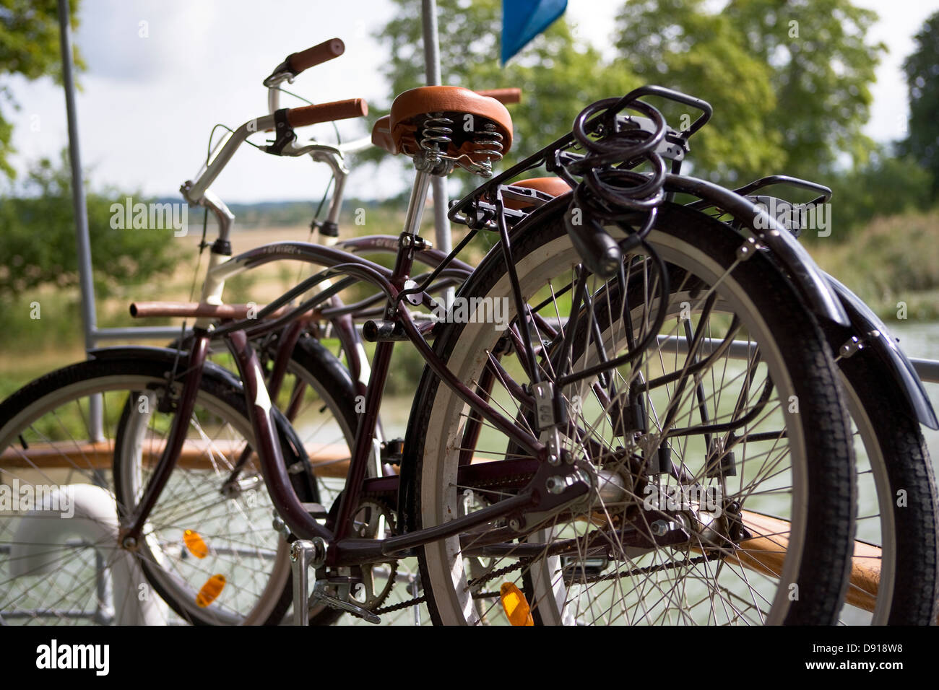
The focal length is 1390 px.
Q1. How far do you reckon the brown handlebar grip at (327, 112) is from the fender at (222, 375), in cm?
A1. 50.4 cm

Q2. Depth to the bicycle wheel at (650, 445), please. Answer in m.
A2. 1.762 m

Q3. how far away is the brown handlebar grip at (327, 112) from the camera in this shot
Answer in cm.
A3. 207.1 cm

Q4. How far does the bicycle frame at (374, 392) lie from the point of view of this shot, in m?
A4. 1.993 m

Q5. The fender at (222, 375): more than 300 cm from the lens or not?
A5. no

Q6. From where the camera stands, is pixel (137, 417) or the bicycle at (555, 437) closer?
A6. the bicycle at (555, 437)

